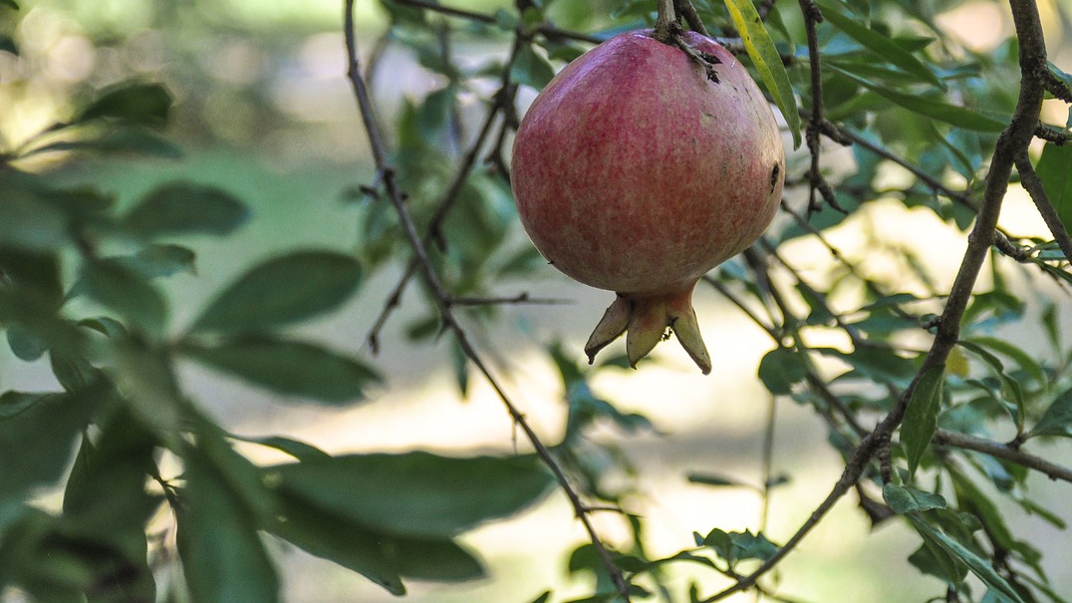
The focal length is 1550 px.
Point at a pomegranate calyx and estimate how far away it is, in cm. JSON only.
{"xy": [651, 326], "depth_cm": 49.6}
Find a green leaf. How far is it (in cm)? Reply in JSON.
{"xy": [417, 489], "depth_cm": 34.4}
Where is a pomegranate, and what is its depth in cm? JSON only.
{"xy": [647, 178], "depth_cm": 44.5}
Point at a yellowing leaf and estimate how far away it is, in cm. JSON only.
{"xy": [749, 27], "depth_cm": 47.7}
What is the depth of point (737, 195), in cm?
45.8
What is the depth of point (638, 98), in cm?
45.1
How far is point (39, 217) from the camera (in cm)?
33.7
